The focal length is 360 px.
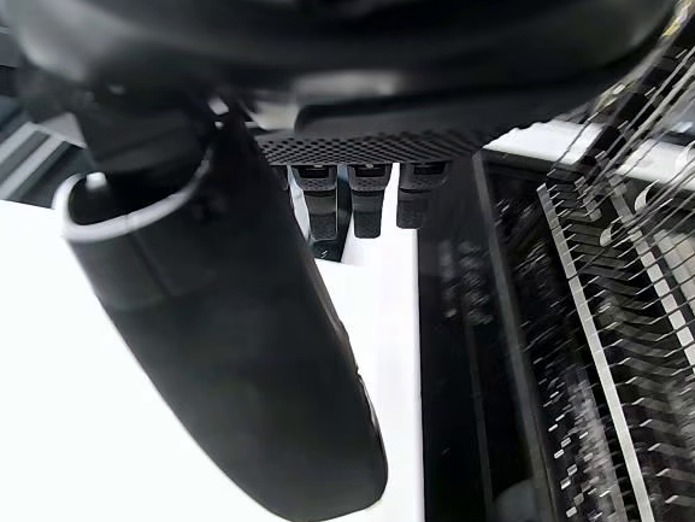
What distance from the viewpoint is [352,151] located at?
84mm

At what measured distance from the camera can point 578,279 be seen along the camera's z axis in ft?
1.47

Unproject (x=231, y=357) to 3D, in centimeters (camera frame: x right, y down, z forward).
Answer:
(-1.9, 1.6, 6.0)

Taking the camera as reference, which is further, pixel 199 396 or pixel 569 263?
pixel 569 263

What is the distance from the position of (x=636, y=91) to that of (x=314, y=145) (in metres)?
0.57

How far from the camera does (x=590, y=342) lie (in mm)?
395

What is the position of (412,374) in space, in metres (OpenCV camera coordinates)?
(0.053, 0.093, 0.300)

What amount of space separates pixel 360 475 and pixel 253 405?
0.122ft

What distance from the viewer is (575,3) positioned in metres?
0.04

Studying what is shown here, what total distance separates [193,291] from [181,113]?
25 millimetres

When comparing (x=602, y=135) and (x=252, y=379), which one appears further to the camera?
(x=602, y=135)

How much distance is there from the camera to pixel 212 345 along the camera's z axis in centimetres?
5.8

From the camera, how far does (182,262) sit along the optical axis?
0.168 ft

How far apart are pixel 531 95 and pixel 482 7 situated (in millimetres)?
16

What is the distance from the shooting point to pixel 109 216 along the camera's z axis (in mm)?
53

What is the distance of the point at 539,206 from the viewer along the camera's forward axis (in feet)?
1.74

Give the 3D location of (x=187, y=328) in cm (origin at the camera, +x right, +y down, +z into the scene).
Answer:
(-2.5, 1.0, 5.6)

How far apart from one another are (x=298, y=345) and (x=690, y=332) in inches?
20.27

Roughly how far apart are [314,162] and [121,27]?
0.05 m

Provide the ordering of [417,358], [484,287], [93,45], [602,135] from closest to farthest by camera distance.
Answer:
[93,45]
[417,358]
[484,287]
[602,135]

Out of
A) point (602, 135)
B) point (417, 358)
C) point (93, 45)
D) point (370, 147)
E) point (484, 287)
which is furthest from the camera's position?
point (602, 135)

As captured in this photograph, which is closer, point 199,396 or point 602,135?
point 199,396

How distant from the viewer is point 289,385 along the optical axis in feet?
0.22
